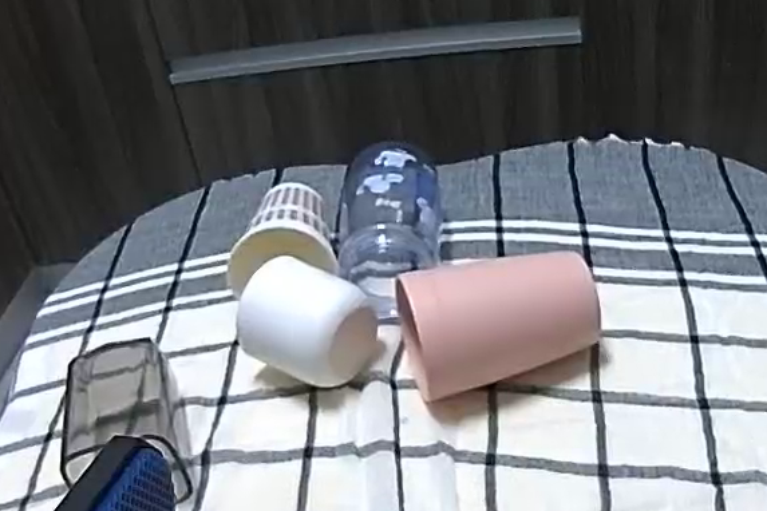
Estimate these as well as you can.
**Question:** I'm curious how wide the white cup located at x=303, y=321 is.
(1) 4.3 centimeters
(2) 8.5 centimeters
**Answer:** (2) 8.5 centimeters

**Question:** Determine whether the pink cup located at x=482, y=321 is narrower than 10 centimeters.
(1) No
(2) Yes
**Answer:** (2) Yes

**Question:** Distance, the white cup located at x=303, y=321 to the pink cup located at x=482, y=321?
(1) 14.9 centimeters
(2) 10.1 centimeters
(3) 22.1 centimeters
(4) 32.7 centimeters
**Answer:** (2) 10.1 centimeters

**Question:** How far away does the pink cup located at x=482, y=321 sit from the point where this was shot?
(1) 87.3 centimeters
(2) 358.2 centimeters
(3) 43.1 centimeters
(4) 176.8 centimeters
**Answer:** (3) 43.1 centimeters

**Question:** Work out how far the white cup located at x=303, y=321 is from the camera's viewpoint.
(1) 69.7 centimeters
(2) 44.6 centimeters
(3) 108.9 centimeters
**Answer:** (2) 44.6 centimeters

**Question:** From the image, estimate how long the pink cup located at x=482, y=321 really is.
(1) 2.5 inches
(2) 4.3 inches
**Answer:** (2) 4.3 inches

